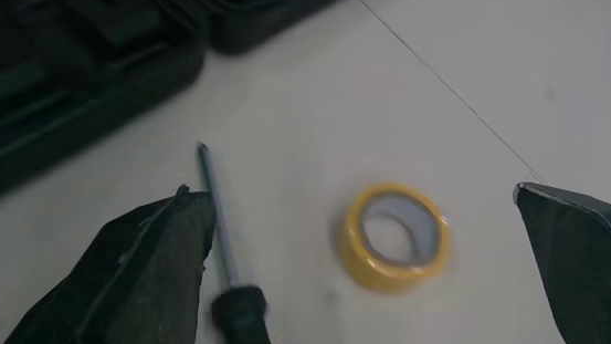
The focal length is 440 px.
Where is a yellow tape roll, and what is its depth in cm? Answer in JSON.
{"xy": [396, 201], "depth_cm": 19.6}
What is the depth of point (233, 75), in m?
0.231
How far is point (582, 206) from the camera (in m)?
0.076
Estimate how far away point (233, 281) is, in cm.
16.9
